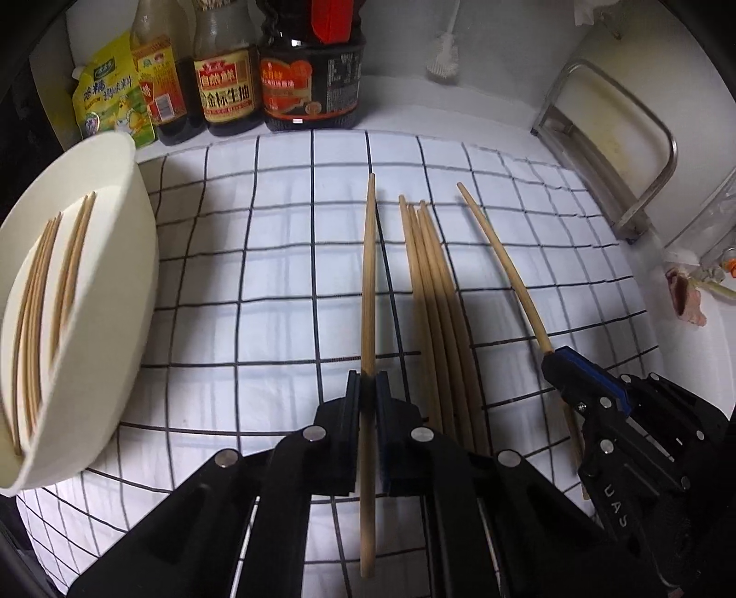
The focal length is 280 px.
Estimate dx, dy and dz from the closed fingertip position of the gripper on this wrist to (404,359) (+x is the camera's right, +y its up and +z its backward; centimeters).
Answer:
(2.2, 0.6, -2.9)

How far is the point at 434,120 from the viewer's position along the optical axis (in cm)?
28.5

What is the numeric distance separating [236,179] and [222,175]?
0.047 ft

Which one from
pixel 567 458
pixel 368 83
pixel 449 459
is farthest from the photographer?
pixel 368 83

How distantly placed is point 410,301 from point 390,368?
0.044 m

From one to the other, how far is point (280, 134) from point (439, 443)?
9.77 inches

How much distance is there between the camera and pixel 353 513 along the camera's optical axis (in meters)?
0.121

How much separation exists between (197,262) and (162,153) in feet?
0.643

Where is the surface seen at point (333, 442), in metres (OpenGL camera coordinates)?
(-0.010, -0.040, -0.077)

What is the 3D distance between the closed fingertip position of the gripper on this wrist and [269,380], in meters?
0.056

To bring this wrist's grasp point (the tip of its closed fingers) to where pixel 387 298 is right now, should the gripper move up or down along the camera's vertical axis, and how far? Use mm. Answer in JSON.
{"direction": "up", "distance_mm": 41}

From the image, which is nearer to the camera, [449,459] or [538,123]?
[449,459]

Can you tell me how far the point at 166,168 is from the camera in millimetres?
184

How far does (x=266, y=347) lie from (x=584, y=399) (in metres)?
0.173

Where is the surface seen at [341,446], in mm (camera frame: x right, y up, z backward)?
(-8, -40, -76)

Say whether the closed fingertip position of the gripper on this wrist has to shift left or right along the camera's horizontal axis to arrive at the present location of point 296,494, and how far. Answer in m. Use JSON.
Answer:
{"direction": "left", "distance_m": 0.016}

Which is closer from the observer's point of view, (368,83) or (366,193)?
(366,193)

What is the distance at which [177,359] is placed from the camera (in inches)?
5.57

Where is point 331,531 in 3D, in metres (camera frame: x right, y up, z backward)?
(-0.019, -0.118, -0.115)

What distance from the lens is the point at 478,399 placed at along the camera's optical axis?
15.4cm

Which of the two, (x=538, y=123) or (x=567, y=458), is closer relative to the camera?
(x=567, y=458)

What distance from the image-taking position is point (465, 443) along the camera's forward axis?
140 millimetres

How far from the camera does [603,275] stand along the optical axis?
201 millimetres

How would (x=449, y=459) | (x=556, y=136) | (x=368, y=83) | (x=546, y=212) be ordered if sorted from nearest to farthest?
(x=449, y=459), (x=546, y=212), (x=368, y=83), (x=556, y=136)

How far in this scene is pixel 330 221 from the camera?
0.636ft

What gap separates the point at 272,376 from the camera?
0.147 metres

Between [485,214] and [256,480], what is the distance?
0.237 metres
